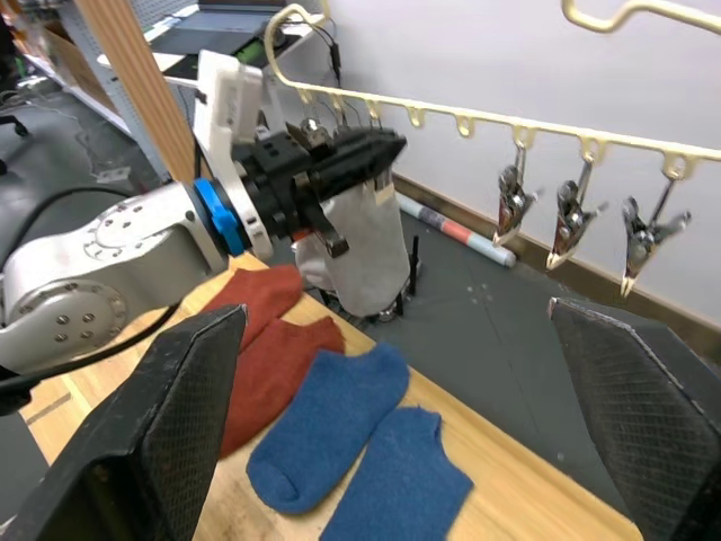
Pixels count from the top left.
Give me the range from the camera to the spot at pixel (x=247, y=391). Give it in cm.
41.7 centimetres
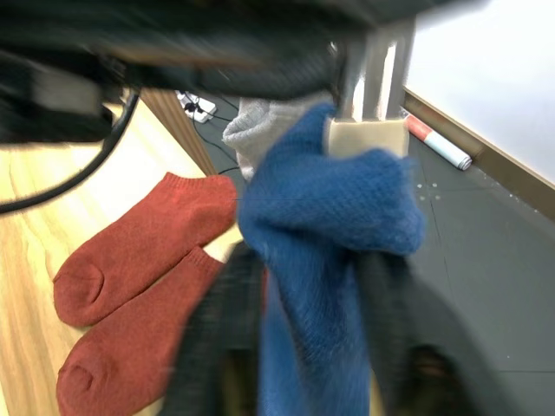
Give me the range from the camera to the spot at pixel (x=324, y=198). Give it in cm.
7.1 centimetres
